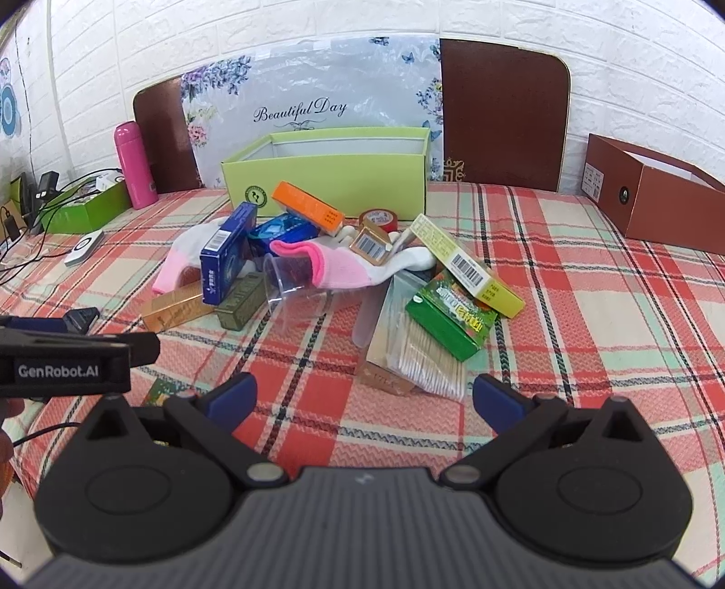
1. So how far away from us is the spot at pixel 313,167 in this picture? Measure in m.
0.395 meters.
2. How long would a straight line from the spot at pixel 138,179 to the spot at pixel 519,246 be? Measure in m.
0.721 meters.
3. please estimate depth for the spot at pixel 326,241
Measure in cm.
31.8 centimeters.
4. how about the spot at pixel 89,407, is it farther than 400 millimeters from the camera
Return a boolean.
False
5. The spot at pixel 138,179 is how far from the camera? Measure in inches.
22.6 inches.
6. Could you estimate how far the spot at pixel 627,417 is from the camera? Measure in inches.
2.6 inches.
